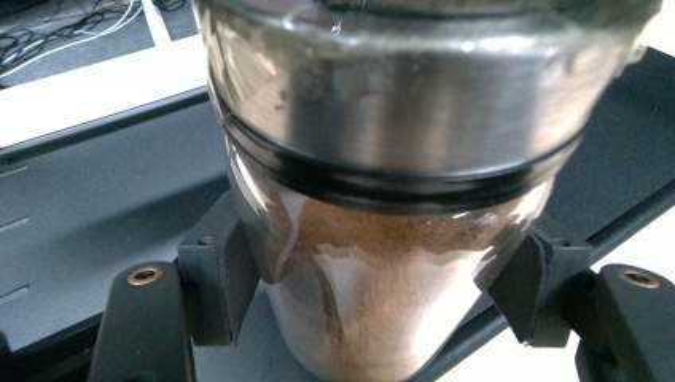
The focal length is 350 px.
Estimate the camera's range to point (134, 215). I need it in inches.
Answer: That's 8.0in.
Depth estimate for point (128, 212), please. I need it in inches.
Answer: 8.1in or so.
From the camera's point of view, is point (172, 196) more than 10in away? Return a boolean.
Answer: false
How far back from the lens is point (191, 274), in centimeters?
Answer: 7.2cm, roughly.
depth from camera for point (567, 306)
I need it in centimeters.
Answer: Estimated at 7.3cm.
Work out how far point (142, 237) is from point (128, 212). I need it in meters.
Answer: Estimated: 0.023m.
